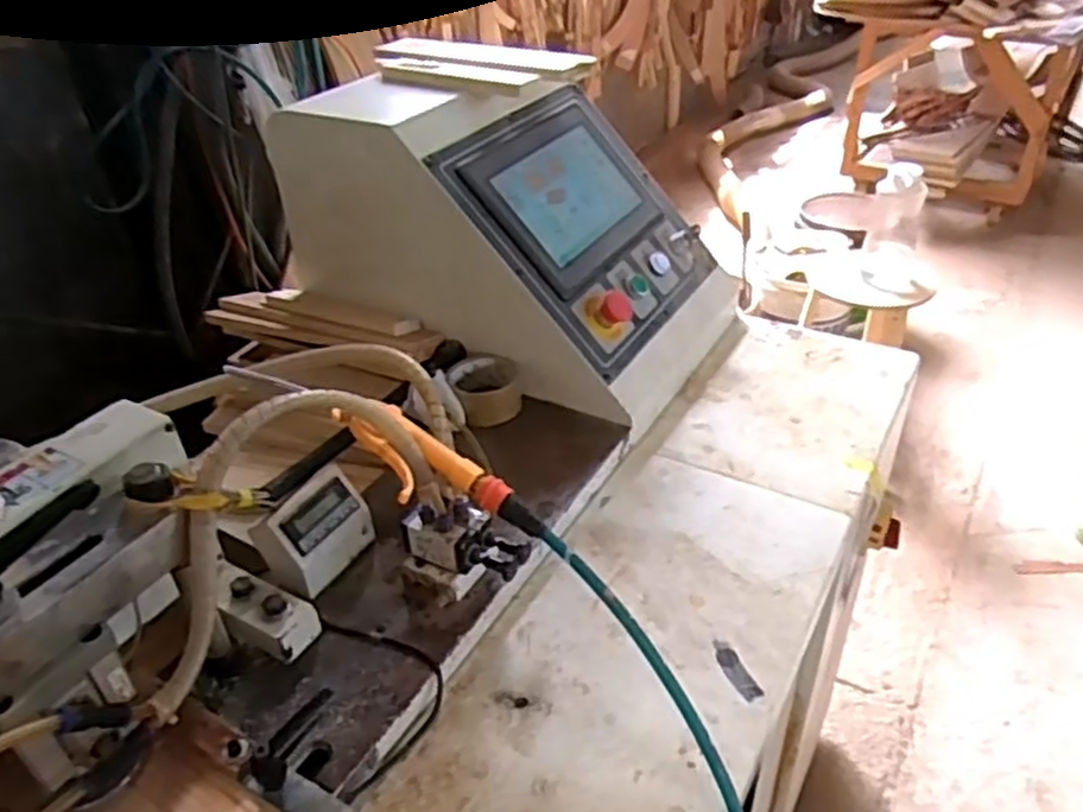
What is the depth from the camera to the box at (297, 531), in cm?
74.3
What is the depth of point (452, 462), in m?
0.64
